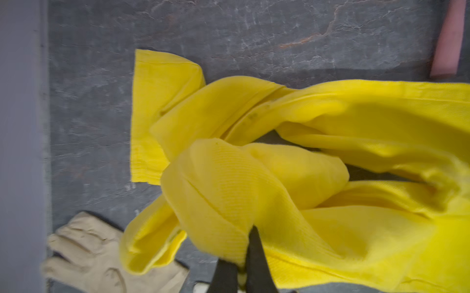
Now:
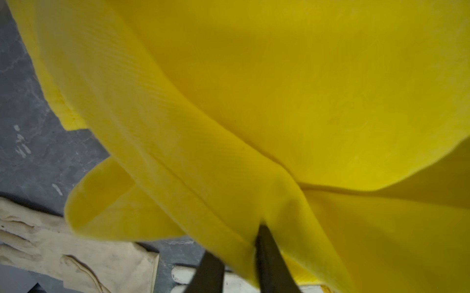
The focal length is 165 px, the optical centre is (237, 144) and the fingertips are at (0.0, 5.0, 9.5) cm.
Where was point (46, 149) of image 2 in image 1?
[146, 187]
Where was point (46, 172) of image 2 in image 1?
[136, 201]
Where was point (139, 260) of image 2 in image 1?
[174, 274]
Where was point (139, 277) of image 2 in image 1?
[166, 291]
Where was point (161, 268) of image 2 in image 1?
[185, 285]
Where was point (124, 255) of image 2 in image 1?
[161, 270]
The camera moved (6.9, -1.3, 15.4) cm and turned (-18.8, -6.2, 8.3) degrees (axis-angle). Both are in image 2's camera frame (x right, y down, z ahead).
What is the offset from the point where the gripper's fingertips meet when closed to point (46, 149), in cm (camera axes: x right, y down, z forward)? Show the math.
Match in image 1: (146, 187)
Lens distortion: small
Corrected for the turn = (146, 187) rotated by (18.8, 6.2, -8.3) degrees = (174, 142)
Parallax in x = 174 − 46 = 128 px
Pixels from centre = 174 − 237 = -63 px
Depth = (focal length × move right − pixels from centre × move ahead) / parallax = (165 × 6.9 − (-63) × 15.4) / 128 = (1138.5 − (-970.2)) / 128 = 2108.7 / 128 = 16.5 cm
Right of the camera = (x − centre x) × depth / focal length = (46 − 237) × 16.5 / 165 = -19.1 cm
Down from the camera = (y − centre y) × depth / focal length = (149 − 144) × 16.5 / 165 = 0.5 cm
From the fingertips = (right, down, depth) − fingertips = (-19.1, 0.5, 16.5) − (0.0, 5.0, 9.5) = (-19.1, -4.5, 7.0) cm
Between the fingers? no
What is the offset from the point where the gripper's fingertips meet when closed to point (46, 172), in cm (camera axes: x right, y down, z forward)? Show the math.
Match in image 1: (136, 201)
Lens distortion: small
Corrected for the turn = (136, 201) rotated by (18.8, 6.2, -8.3) degrees = (169, 154)
Parallax in x = 169 − 46 = 123 px
Pixels from centre = 169 − 237 = -68 px
Depth = (focal length × move right − pixels from centre × move ahead) / parallax = (165 × 6.9 − (-68) × 15.4) / 123 = (1138.5 − (-1047.2)) / 123 = 2185.7 / 123 = 17.8 cm
Right of the camera ≈ -20.7 cm
Down from the camera ≈ 2.9 cm
From the fingertips = (right, down, depth) − fingertips = (-20.7, 2.9, 17.8) − (0.0, 5.0, 9.5) = (-20.7, -2.1, 8.3) cm
Between the fingers? no
